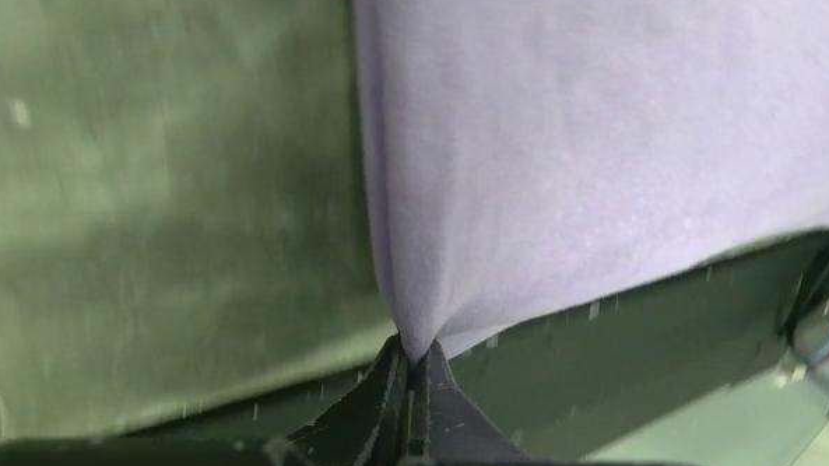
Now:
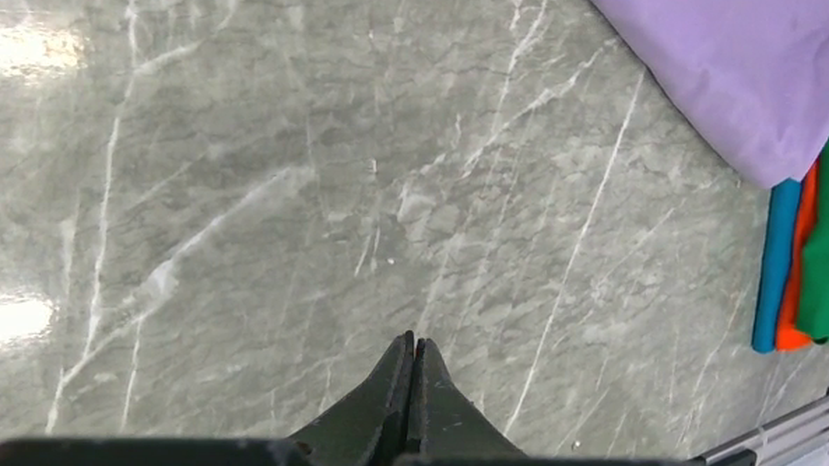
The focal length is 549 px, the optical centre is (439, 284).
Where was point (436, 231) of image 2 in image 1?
out of view
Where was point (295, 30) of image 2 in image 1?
out of view
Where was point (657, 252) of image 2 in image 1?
out of view
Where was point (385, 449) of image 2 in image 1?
on the gripper
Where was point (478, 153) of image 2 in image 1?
out of view
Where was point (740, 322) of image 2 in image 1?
out of view
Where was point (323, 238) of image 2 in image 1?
out of view
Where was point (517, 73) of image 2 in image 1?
out of view
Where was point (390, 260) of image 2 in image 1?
out of view
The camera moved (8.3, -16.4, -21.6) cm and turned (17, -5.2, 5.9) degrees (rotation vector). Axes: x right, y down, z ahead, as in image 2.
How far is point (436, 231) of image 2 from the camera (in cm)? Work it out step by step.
Same point in image 1: out of view, so can't triangulate
Estimated depth ≈ 33.3 cm
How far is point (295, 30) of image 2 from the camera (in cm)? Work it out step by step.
Same point in image 1: out of view, so can't triangulate
Estimated depth ≈ 26.2 cm
